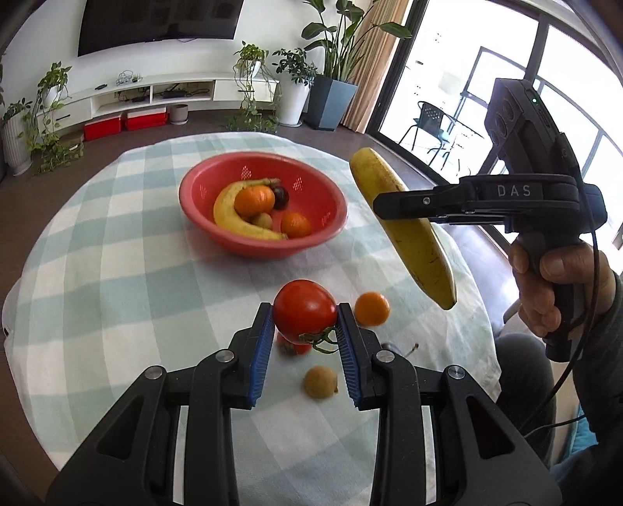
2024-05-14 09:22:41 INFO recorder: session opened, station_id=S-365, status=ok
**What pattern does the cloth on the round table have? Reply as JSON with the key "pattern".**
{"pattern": "checkered"}

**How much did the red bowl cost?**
Can't tell from the photo

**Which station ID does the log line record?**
The log line records the station ID S-365.

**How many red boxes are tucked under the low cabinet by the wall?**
Two red boxes

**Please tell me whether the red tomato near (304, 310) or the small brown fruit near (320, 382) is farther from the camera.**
The small brown fruit.

